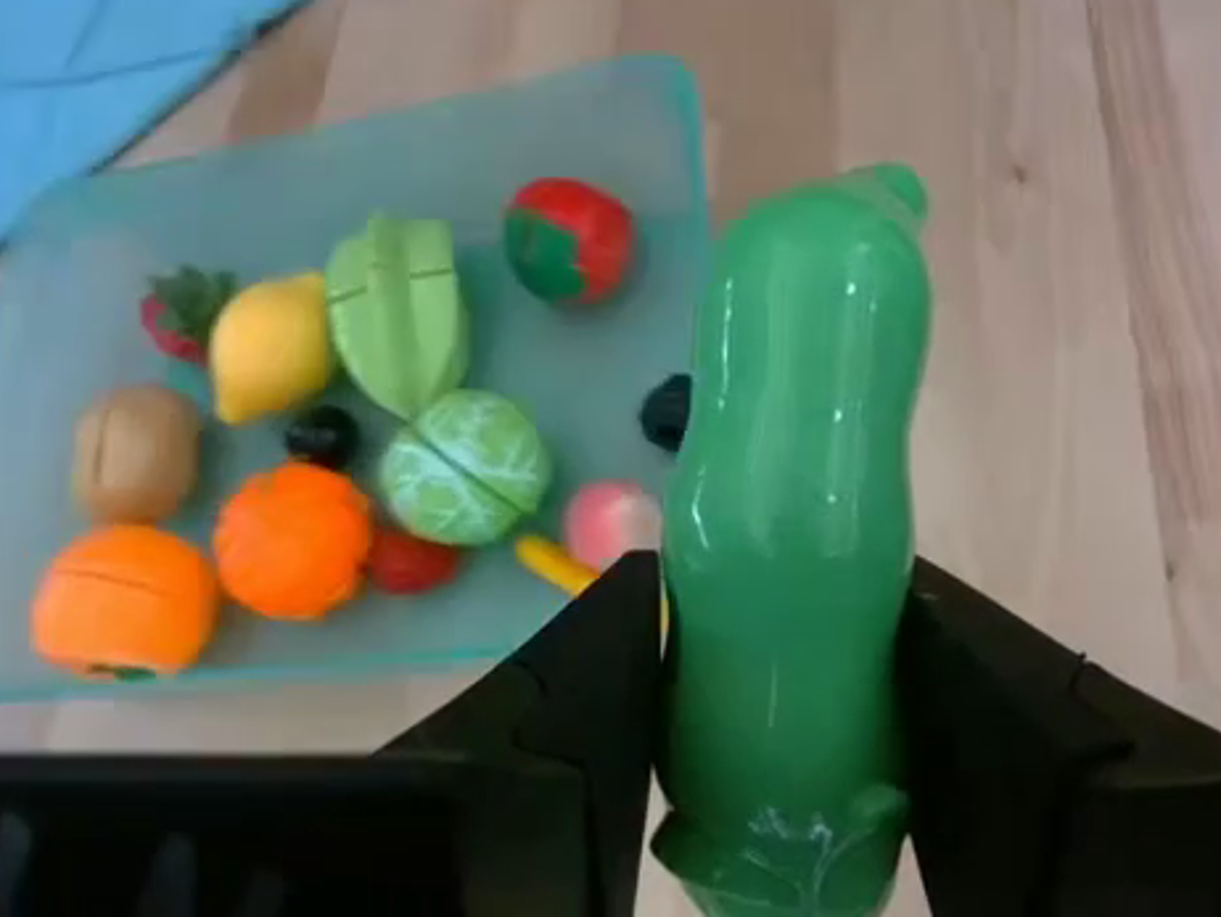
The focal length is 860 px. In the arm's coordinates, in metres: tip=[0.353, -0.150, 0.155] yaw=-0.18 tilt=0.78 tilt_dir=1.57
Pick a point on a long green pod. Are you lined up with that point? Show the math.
Long green pod: pixel (796, 495)
Where the gripper would land, going straight down: (750, 600)
Gap right in the image ≈ 0.007 m
Gap up in the image ≈ 0.002 m
Image right, in the arm's axes = (cos(yaw), sin(yaw)) = (cos(-0.18), sin(-0.18)) = (0.984, -0.179)
Image up, in the arm's axes = (-sin(yaw), cos(yaw)) = (0.179, 0.984)
Move = gap right × image right + gap up × image up = 0.007 × (0.984, -0.179) + 0.002 × (0.179, 0.984) = (0.007, 0.001) m
New position = tip + move = (0.353, -0.150) + (0.007, 0.001) = (0.360, -0.149) m
Length of the move = √(0.007² + 0.001²) = 0.007 m
Lined up (within 0.02 m)? 0.007 < 0.02, so yes
